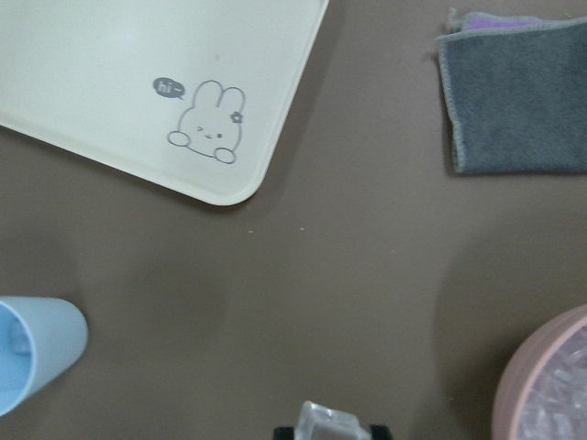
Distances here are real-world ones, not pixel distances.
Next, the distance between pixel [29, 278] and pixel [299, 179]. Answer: 238 mm
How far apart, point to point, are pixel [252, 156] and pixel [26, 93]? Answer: 205 mm
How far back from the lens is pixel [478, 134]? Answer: 332 mm
